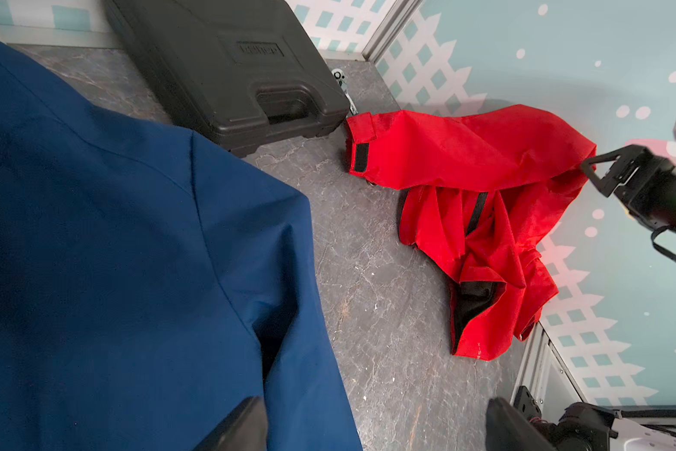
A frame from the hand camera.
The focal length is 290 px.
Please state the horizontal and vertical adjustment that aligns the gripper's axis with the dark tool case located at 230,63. Left 16.2 cm, up 11.8 cm.
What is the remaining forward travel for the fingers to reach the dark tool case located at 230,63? 32.0 cm.
